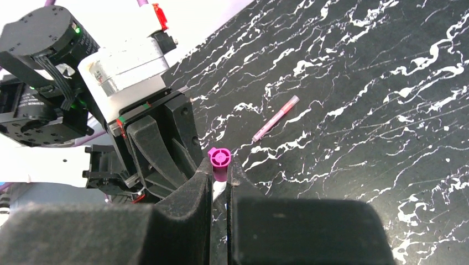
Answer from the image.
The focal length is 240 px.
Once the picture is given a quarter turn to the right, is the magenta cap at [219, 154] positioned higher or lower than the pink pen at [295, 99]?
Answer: higher
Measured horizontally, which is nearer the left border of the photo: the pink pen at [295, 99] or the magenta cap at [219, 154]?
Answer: the magenta cap
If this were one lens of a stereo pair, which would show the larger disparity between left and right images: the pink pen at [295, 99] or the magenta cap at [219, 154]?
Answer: the magenta cap
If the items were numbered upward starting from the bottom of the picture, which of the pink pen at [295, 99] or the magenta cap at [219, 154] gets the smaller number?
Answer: the magenta cap
